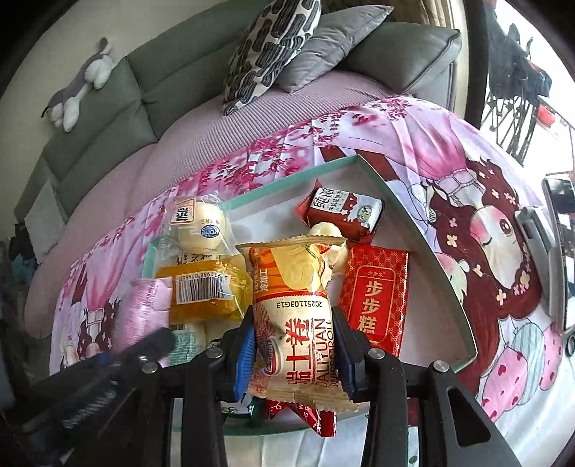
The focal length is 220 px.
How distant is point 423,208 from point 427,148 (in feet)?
0.380

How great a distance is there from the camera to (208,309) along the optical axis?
162mm

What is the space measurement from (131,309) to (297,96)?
1.632ft

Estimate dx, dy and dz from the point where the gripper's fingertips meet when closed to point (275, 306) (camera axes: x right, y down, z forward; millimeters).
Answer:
(-8, -12, -31)

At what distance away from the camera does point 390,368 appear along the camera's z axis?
0.067 m

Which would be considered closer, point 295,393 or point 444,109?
point 295,393

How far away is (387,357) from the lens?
0.240 ft

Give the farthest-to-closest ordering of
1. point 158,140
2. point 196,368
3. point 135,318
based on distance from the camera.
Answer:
point 158,140, point 135,318, point 196,368

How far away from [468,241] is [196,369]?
0.232 meters

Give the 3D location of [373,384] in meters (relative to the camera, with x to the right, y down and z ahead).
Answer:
(0.030, 0.048, 0.067)

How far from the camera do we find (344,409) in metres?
0.081

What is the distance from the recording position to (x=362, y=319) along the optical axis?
0.154 meters

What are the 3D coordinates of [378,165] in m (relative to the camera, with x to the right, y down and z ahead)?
(0.109, -0.110, 0.247)

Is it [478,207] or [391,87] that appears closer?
[478,207]

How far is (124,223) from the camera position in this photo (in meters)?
0.376

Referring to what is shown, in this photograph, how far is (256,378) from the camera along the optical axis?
90 millimetres

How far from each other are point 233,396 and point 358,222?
6.30 inches

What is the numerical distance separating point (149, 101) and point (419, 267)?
1.098 m

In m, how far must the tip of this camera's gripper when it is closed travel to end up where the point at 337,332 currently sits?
0.041

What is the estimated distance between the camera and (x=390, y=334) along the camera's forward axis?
0.467ft

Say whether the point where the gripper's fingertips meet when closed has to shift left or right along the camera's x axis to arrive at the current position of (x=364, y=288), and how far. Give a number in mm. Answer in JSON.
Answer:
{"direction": "right", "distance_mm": 56}

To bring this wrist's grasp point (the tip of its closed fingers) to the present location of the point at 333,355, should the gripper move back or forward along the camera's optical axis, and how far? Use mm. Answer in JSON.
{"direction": "back", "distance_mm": 40}

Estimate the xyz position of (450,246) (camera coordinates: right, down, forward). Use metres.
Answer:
(0.148, -0.006, 0.167)

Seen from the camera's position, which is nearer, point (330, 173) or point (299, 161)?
point (330, 173)

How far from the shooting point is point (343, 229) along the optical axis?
188 mm

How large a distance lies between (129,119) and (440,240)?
1.145 metres

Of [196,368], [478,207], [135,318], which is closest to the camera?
[196,368]
